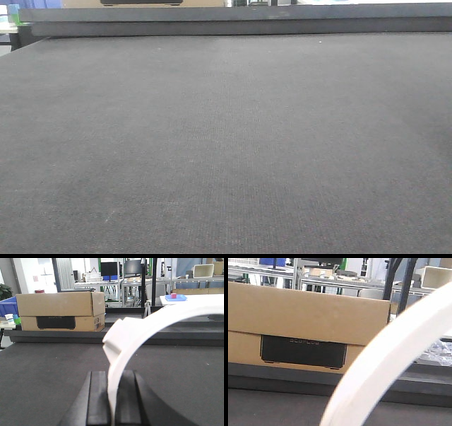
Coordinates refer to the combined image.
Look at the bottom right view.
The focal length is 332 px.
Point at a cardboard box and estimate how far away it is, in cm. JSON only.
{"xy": [302, 331], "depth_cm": 89.1}
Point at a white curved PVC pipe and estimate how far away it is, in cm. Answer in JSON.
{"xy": [377, 368], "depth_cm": 8.4}
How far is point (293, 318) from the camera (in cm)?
87.7
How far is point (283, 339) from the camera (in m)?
0.897
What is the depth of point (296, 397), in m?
0.919
